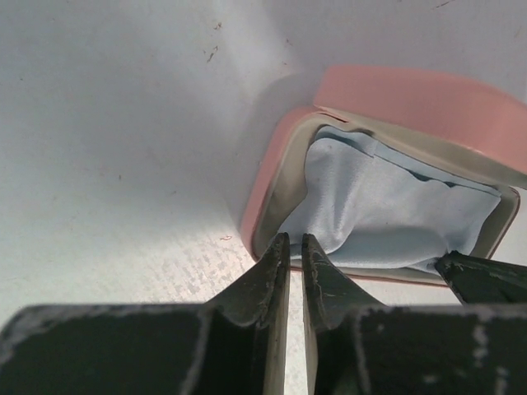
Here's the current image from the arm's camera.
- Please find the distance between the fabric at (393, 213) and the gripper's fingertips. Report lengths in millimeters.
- 59 mm
